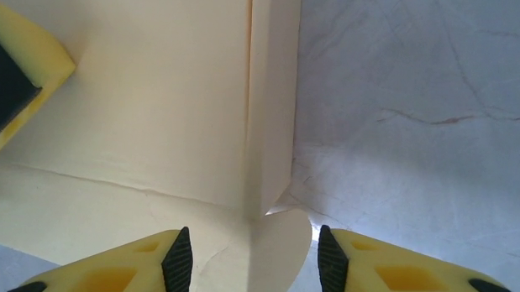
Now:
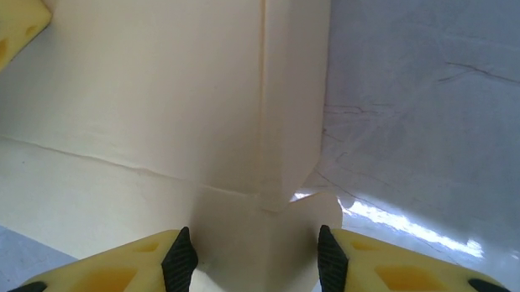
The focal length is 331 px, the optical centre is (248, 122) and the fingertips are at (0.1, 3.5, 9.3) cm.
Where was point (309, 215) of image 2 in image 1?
[285, 226]
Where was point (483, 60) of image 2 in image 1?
[406, 107]
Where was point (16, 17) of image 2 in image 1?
[54, 72]
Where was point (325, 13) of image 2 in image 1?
[292, 69]
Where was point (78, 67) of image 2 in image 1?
[94, 106]
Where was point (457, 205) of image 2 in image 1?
[395, 216]
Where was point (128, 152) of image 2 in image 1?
[138, 176]
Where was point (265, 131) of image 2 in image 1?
[247, 158]
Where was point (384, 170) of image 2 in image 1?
[340, 190]
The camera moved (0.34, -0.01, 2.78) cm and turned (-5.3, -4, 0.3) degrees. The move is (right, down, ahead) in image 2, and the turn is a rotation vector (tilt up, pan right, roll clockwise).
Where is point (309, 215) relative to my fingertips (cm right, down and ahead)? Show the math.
Same point in image 1: (285, 226)
Lens distortion: small
With the camera's turn undone = (285, 226) rotated by (5.3, 4, -0.3) degrees = (308, 194)
Shift in y = 194 - 215 = -21 px
Pixels from centre = 194 - 122 = 72 px
Depth = (focal length · move down - pixels from centre · move ahead) / shift = (331 · (-0.01) - 72 · 2.78) / (-21) = (-3.31 - 200.16) / (-21) = -203.47 / (-21) = 9.7 cm
Right of the camera = (x - centre x) · depth / focal length = (309 - 248) · 9.7 / 331 = 1.8 cm
Down from the camera = (y - centre y) · depth / focal length = (215 - 122) · 9.7 / 331 = 2.7 cm
Offset = (right, down, depth) - fingertips = (1.8, 2.7, 9.7) - (0.1, 3.5, 9.3) = (1.7, -0.8, 0.4) cm
Between the fingers? maybe
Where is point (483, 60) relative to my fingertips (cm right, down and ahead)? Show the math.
Same point in image 1: (406, 107)
Lens distortion: small
With the camera's turn undone = (406, 107) rotated by (5.3, 4, -0.3) degrees = (437, 74)
Shift in x = 437 - 483 = -46 px
Pixels from centre = 437 - 248 = 189 px
Depth = (focal length · move right - pixels from centre · move ahead) / shift = (331 · 0.34 - 189 · 2.78) / (-46) = (112.54 - 525.42) / (-46) = -412.88 / (-46) = 9.0 cm
Right of the camera = (x - centre x) · depth / focal length = (483 - 248) · 9.0 / 331 = 6.4 cm
Down from the camera = (y - centre y) · depth / focal length = (60 - 122) · 9.0 / 331 = -1.7 cm
Offset = (right, down, depth) - fingertips = (6.4, -1.7, 9.0) - (0.1, 3.5, 9.3) = (6.3, -5.2, -0.3) cm
Between the fingers? no
